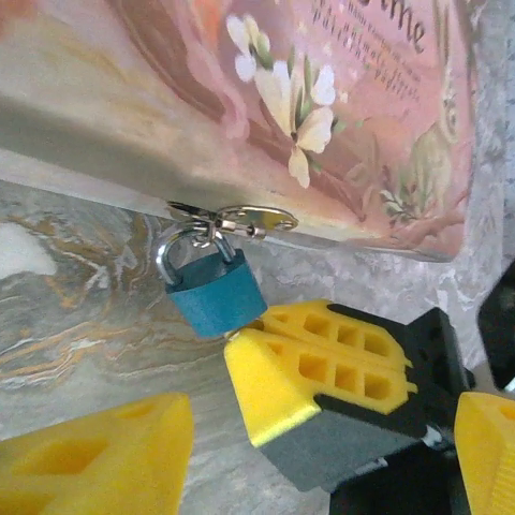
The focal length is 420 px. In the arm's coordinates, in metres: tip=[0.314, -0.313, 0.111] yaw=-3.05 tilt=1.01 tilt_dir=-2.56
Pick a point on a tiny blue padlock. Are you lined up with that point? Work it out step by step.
Tiny blue padlock: at (216, 292)
Going straight down, the gripper lands at: (106, 351)
Gap right in the image ≈ 0.006 m
Gap up in the image ≈ 0.024 m
Image right, in the arm's axes = (cos(yaw), sin(yaw)) = (cos(-3.05), sin(-3.05)) = (-0.996, -0.091)
Image up, in the arm's axes = (-sin(yaw), cos(yaw)) = (0.091, -0.996)
Move = gap right × image right + gap up × image up = 0.006 × (-0.996, -0.091) + 0.024 × (0.091, -0.996) = (-0.004, -0.024) m
Goal = tip + move = (0.314, -0.313) + (-0.004, -0.024) = (0.310, -0.337) m
Length of the move = √((-0.004)² + (-0.024)²) = 0.024 m
Lined up (within 0.02 m)? 0.024 ≥ 0.02, so no
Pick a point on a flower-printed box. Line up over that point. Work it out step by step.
Flower-printed box: at (323, 109)
Going straight down, the gripper lands at: (106, 351)
Gap right in the image ≈ 0.008 m
Gap up in the image ≈ 0.071 m
Image right, in the arm's axes = (cos(yaw), sin(yaw)) = (cos(-3.05), sin(-3.05)) = (-0.996, -0.091)
Image up, in the arm's axes = (-sin(yaw), cos(yaw)) = (0.091, -0.996)
Move = gap right × image right + gap up × image up = 0.008 × (-0.996, -0.091) + 0.071 × (0.091, -0.996) = (-0.002, -0.071) m
Goal = tip + move = (0.314, -0.313) + (-0.002, -0.071) = (0.312, -0.384) m
Length of the move = √((-0.002)² + (-0.071)²) = 0.071 m
Lined up before the move (within 0.02 m)? 0.071 ≥ 0.02, so no
